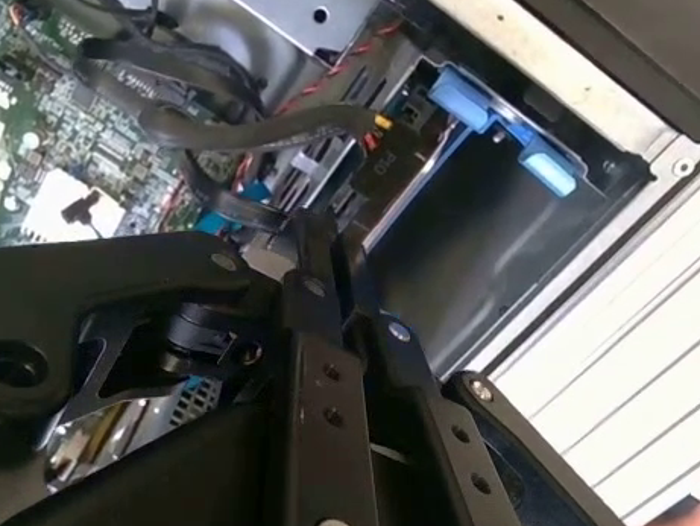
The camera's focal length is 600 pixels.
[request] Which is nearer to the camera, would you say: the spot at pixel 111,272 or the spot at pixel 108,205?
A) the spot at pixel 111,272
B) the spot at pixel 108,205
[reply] A) the spot at pixel 111,272
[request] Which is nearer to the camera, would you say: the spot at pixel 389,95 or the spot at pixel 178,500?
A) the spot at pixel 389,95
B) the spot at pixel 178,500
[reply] B) the spot at pixel 178,500
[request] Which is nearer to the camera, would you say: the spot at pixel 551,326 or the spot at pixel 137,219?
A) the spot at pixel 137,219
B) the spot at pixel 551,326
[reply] A) the spot at pixel 137,219
